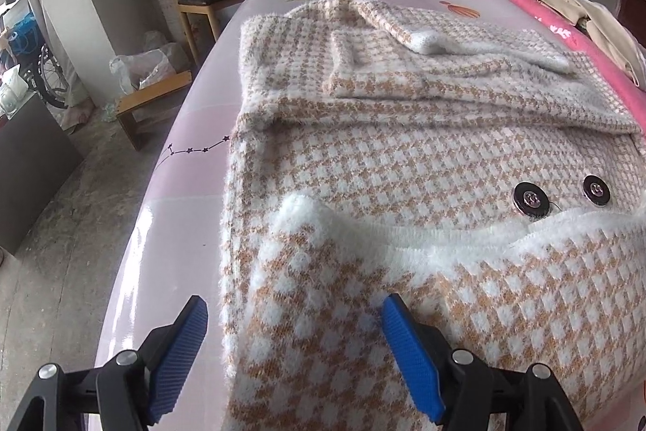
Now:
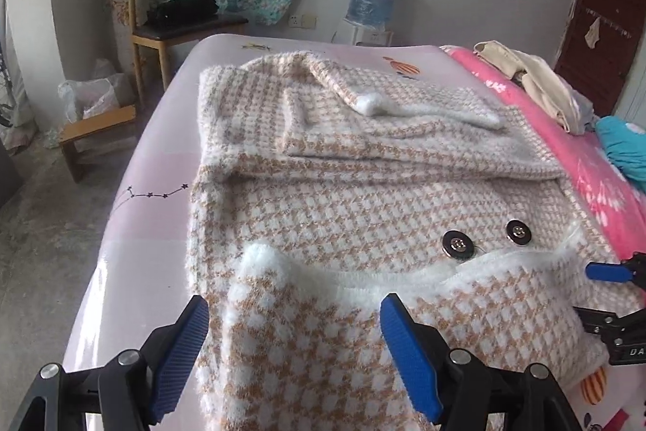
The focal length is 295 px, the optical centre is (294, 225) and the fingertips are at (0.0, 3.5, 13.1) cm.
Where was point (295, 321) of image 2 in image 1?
[332, 286]
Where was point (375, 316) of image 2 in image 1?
[430, 283]
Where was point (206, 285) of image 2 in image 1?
[239, 242]
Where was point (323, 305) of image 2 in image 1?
[369, 268]
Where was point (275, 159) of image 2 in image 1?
[321, 102]
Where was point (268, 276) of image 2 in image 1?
[303, 231]
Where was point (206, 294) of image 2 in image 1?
[239, 253]
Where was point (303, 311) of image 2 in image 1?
[344, 274]
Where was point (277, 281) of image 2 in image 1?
[314, 238]
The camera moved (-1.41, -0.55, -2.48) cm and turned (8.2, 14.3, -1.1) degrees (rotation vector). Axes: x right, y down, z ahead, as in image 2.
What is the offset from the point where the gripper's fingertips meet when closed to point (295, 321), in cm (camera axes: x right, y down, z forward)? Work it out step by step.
In image 1: (332, 286)
Lens distortion: small
Without the rotation = (332, 286) rotated by (-8.2, -14.3, 1.1) degrees = (256, 332)
Parallax in x = 256 − 295 = -39 px
Pixels from centre = 256 − 294 = -38 px
Depth = (focal length × move right − pixels from centre × move ahead) ÷ parallax = (295 × (-1.41) − (-38) × (-2.48)) ÷ (-39) = (-415.95 − 94.24) ÷ (-39) = -510.19 ÷ (-39) = 13.1 cm
Right of the camera = (x − centre x) × depth ÷ focal length = (295 − 294) × 13.1 ÷ 295 = 0.0 cm
Down from the camera = (y − centre y) × depth ÷ focal length = (321 − 225) × 13.1 ÷ 295 = 4.3 cm
From the fingertips = (right, down, depth) − fingertips = (0.0, 4.3, 13.1) − (0.0, 3.5, 13.1) = (0.0, 0.8, 0.0) cm
Between the fingers? yes
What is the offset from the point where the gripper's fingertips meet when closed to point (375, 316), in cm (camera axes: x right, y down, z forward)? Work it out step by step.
In image 1: (430, 283)
Lens distortion: too large to triangulate
Estimated depth ≈ 15.4 cm
Right of the camera ≈ 4.4 cm
Down from the camera ≈ 5.1 cm
From the fingertips = (right, down, depth) − fingertips = (4.4, 5.1, 15.4) − (0.0, 3.5, 13.1) = (4.4, 1.6, 2.3) cm
Between the fingers? no
